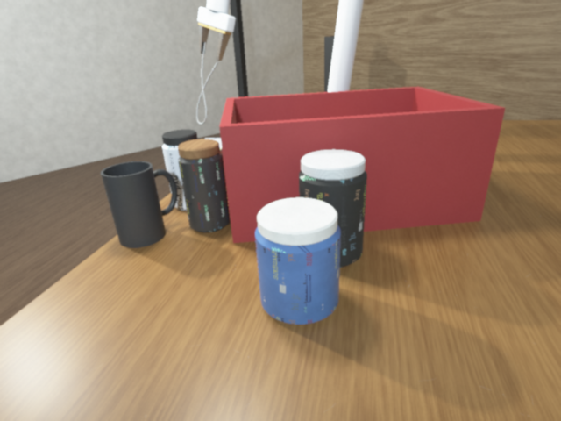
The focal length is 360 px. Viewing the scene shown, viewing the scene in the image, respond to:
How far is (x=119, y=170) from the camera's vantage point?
20.96 inches

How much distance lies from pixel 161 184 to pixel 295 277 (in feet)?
8.23

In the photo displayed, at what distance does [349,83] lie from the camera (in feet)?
2.64

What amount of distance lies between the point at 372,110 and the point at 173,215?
1.410 ft

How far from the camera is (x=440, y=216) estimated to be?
1.771 feet

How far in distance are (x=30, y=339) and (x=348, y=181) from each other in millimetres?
373

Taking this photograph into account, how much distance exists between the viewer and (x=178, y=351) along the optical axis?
1.126 ft

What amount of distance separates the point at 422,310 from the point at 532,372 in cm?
10.2

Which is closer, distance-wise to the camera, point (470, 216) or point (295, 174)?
point (295, 174)

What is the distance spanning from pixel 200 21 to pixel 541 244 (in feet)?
3.04

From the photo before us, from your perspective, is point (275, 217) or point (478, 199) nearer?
point (275, 217)

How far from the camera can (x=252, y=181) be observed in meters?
0.49

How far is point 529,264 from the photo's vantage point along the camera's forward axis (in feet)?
1.46

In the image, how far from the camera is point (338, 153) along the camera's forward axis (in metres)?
0.45

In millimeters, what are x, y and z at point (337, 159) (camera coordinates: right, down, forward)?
(67, -61, 426)

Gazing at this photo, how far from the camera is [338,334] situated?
1.158ft

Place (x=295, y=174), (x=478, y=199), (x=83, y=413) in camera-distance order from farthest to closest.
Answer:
(x=478, y=199), (x=295, y=174), (x=83, y=413)

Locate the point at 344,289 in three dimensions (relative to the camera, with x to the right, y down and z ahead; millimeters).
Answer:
(75, 92, 415)

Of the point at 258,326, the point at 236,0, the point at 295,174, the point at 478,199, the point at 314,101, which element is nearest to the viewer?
the point at 258,326

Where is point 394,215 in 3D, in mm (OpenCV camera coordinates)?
(170, 7, 531)

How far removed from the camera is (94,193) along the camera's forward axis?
100.99 inches

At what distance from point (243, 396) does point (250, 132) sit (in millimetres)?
302
